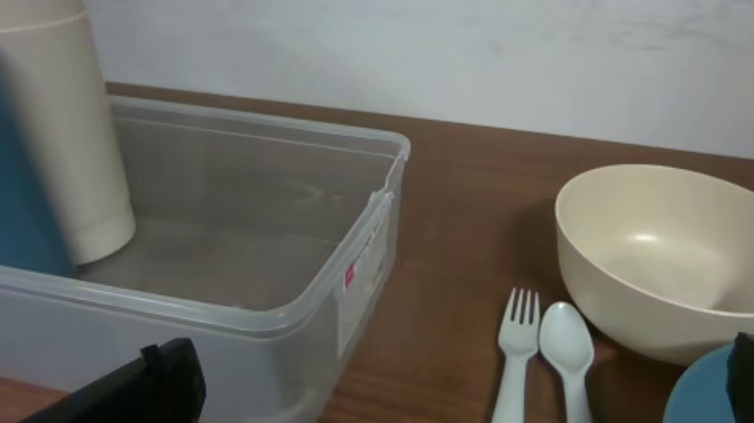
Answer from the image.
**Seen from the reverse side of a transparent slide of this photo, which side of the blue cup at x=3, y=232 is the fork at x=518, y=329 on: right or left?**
Left

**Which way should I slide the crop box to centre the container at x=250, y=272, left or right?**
Left

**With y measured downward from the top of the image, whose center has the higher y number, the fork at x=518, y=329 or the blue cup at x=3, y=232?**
The fork

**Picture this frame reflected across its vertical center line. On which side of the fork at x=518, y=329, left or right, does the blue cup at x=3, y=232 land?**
Right

